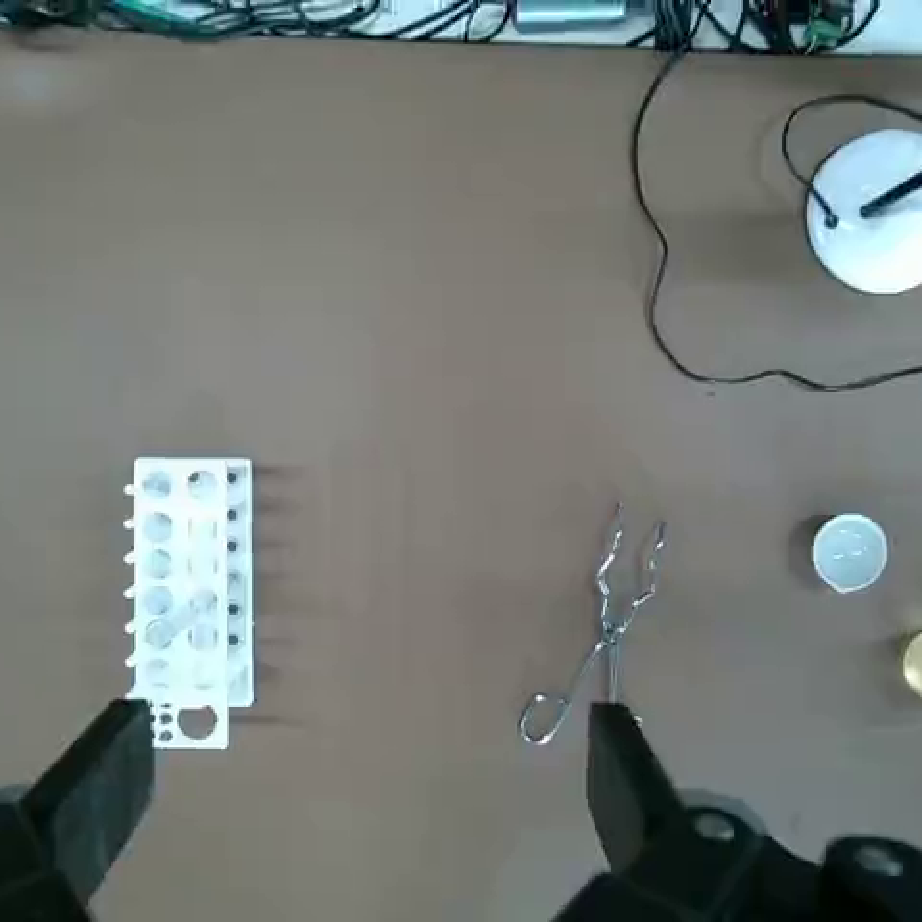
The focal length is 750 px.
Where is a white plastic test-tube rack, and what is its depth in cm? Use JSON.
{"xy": [193, 602], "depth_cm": 56.5}
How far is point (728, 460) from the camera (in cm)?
66.1
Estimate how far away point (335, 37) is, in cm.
64.3
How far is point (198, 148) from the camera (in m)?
0.646
